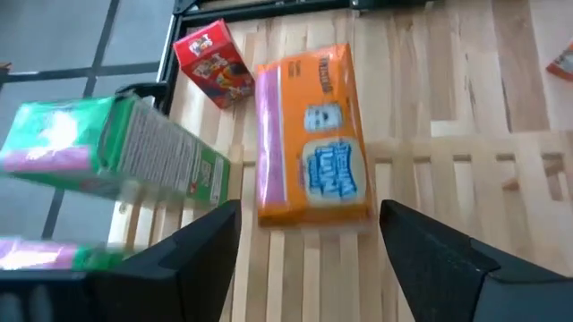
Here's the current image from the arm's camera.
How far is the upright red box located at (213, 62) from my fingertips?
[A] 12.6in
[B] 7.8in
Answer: A
